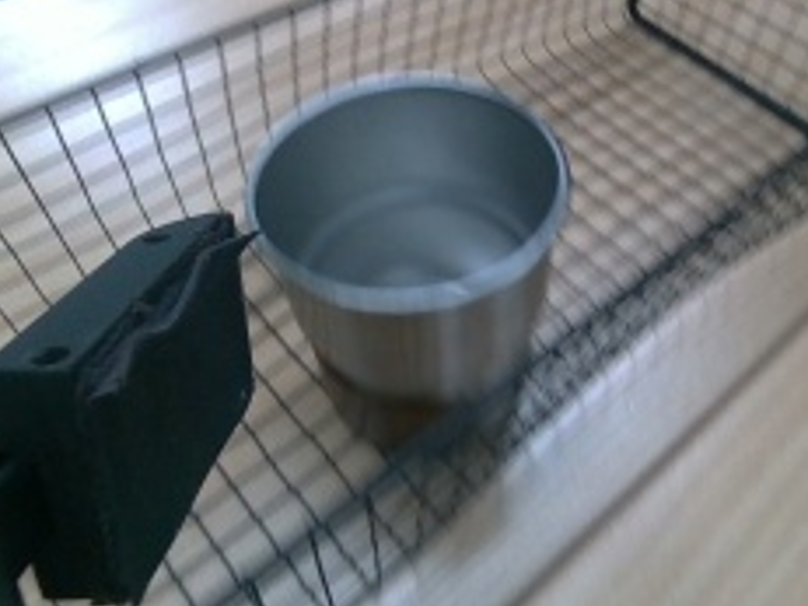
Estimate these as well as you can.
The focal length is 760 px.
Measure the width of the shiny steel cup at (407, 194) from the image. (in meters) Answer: 0.076 meters
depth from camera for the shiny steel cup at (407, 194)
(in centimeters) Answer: 23.1 centimeters
